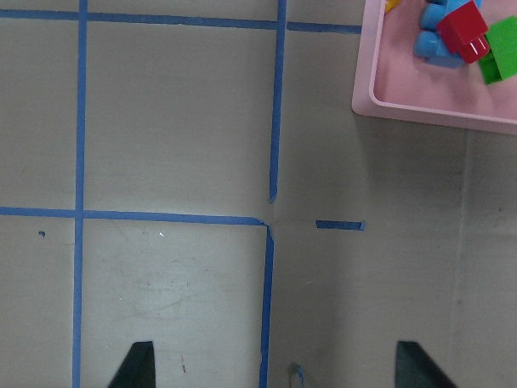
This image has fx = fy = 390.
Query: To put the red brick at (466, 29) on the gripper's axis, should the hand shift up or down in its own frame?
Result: up
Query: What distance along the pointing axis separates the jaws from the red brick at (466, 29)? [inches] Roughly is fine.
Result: 11 in
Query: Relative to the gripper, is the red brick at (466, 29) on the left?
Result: nope
